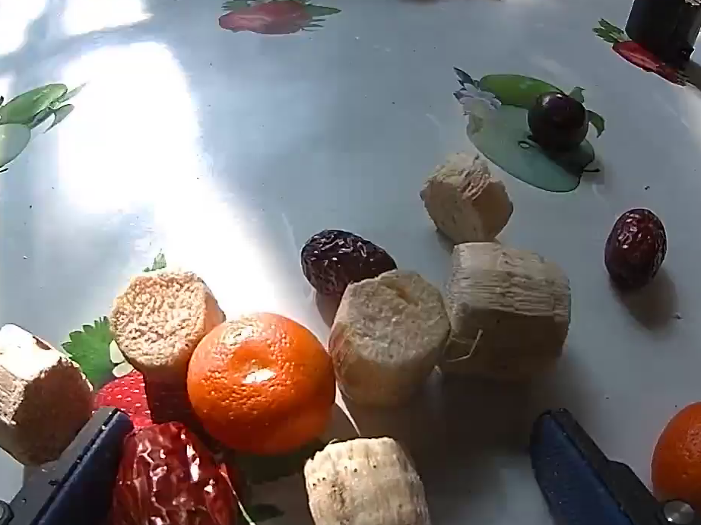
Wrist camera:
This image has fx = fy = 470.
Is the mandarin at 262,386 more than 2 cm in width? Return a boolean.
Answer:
true
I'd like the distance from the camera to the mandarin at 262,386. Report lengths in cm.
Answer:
9.1 cm
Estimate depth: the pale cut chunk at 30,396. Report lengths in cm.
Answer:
8.7 cm
